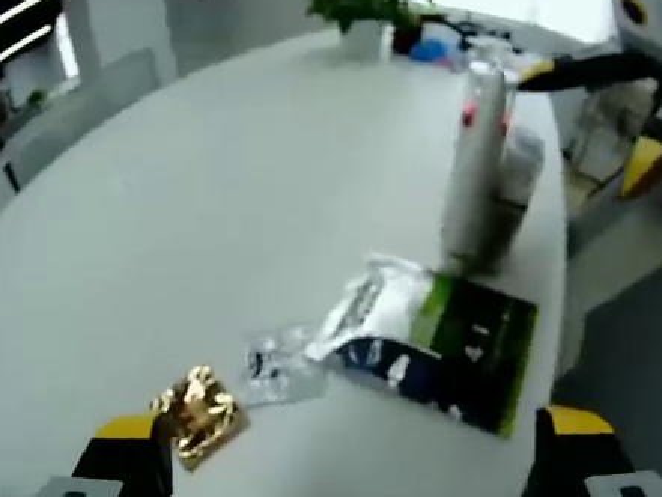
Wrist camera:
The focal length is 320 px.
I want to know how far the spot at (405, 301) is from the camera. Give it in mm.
approx. 246 millimeters
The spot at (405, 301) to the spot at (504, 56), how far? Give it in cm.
approx. 119.0 centimeters
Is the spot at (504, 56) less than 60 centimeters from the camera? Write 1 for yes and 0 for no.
0
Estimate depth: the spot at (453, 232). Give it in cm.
approx. 22.6 centimeters
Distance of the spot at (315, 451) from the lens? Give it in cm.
approx. 17.4 centimeters
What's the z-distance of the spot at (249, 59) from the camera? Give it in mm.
approx. 1025 millimeters
